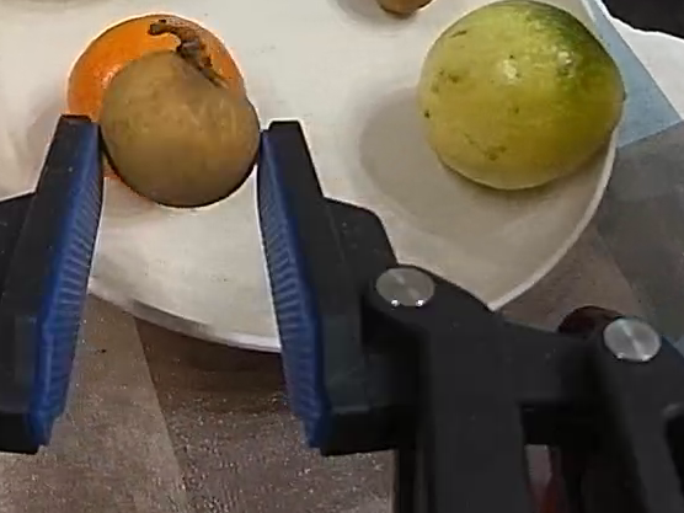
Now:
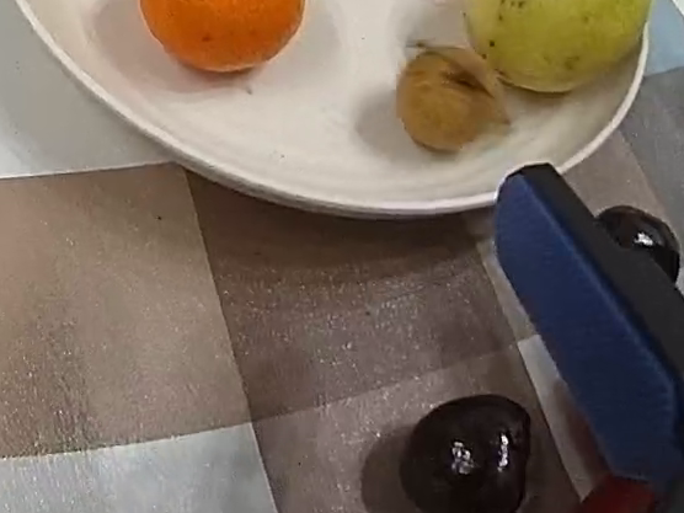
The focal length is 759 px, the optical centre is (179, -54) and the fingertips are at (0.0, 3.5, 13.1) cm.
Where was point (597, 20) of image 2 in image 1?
[562, 113]
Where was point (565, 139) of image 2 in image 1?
[535, 244]
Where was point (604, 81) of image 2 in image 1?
[573, 179]
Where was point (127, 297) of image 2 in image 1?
[71, 434]
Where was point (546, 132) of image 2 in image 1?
[512, 235]
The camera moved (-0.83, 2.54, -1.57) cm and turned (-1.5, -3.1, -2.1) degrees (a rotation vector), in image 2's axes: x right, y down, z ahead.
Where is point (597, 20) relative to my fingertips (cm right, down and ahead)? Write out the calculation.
In image 1: (562, 113)
Lens distortion: too large to triangulate
Depth by eye ≈ 19.8 cm
Right of the camera ≈ 12.3 cm
Down from the camera ≈ 2.2 cm
Offset = (right, down, depth) − fingertips = (12.3, 2.2, 19.8) − (0.0, 3.5, 13.1) = (12.3, -1.3, 6.7) cm
Would the fingertips close on that exact spot? no
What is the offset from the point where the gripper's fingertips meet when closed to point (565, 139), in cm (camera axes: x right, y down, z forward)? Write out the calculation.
In image 1: (535, 244)
Lens distortion: too large to triangulate
Depth by eye ≈ 19.8 cm
Right of the camera ≈ 11.4 cm
Down from the camera ≈ 5.7 cm
Offset = (right, down, depth) − fingertips = (11.4, 5.7, 19.8) − (0.0, 3.5, 13.1) = (11.4, 2.2, 6.7) cm
Would the fingertips close on that exact spot? no
